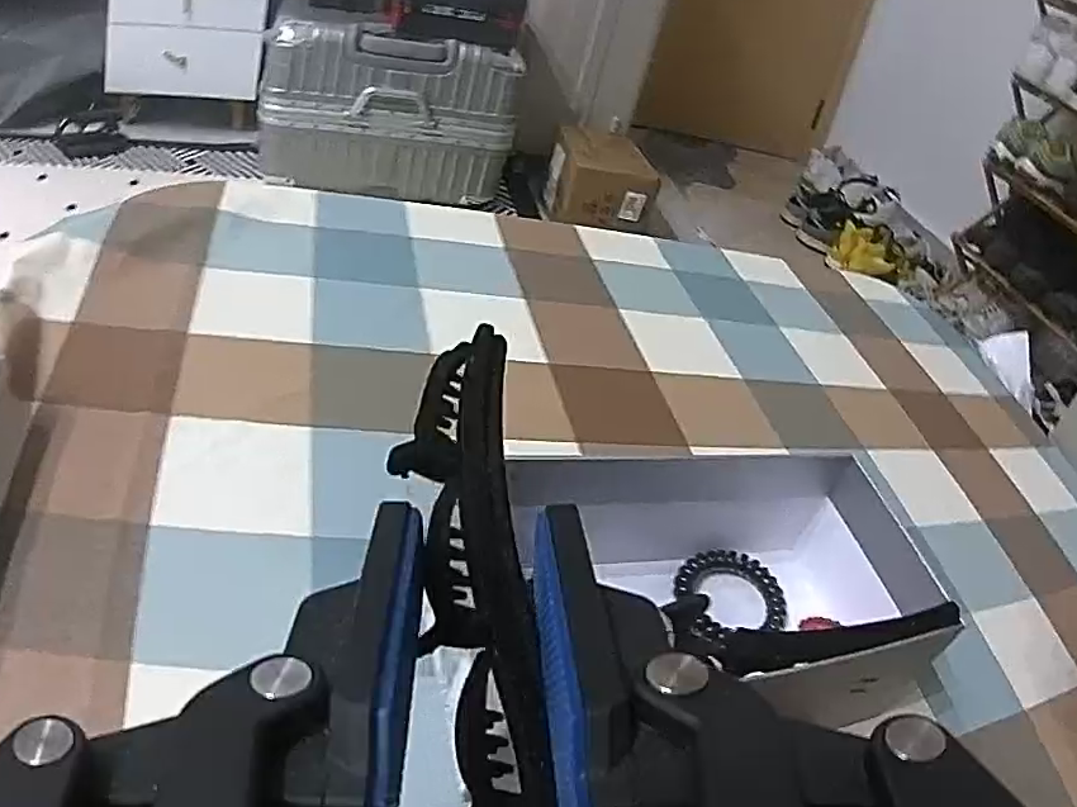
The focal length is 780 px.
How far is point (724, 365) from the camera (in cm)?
47.5
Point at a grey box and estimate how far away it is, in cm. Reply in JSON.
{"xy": [816, 521], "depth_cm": 32.9}
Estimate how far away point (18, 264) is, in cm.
37.1
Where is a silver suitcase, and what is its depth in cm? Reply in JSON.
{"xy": [359, 109], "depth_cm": 136.9}
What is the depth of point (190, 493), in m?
0.301
